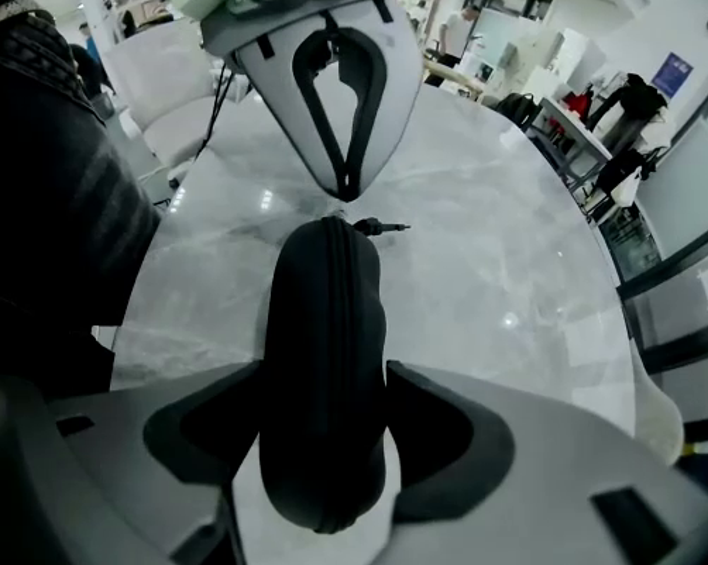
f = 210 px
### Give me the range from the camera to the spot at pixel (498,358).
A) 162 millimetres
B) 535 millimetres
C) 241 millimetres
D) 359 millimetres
A)

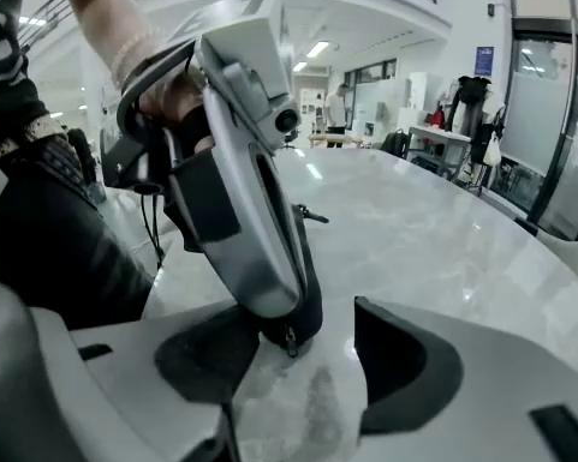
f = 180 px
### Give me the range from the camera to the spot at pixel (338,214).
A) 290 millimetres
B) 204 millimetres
A)

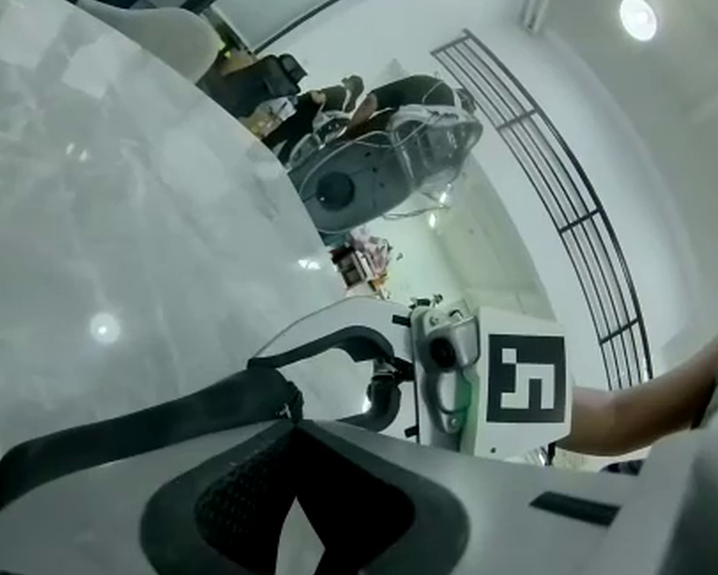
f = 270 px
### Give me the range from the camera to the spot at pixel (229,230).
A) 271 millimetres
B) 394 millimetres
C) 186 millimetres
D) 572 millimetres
A)

